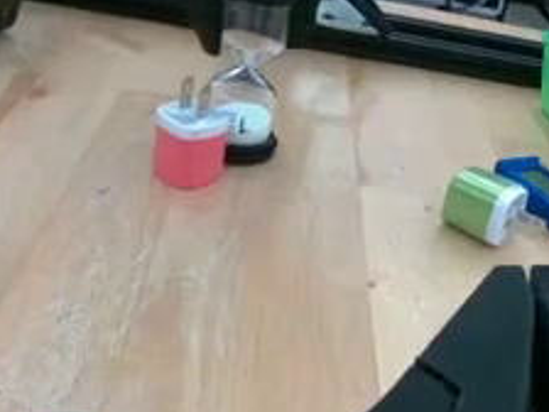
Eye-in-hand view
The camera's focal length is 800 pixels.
(1) From this vantage point, how far off is the spot at x=79, y=202? (in cm) Round it. Reply in plain English.
Solution: The spot at x=79, y=202 lies at roughly 39 cm from the camera.
(2) Which one is more in the foreground, the spot at x=319, y=251 or the spot at x=138, y=126? Reply in plain English.
Solution: Measured from the camera, the closer of the spot at x=319, y=251 and the spot at x=138, y=126 is the spot at x=319, y=251.
(3) distance from camera to the spot at x=118, y=28? (in cm) Round it. Reply in plain English.
Solution: The spot at x=118, y=28 sits 60 cm from the camera.
(4) Which is further into the scene, the spot at x=280, y=192 or the spot at x=322, y=138? Reply in plain English.
Solution: Of the spot at x=280, y=192 and the spot at x=322, y=138, the one farther from the camera is the spot at x=322, y=138.
(5) In this picture, how far from the camera is the spot at x=381, y=50? (in cm) Round it. Reply in plain English.
Solution: The distance between the lens and the spot at x=381, y=50 is 62 cm.
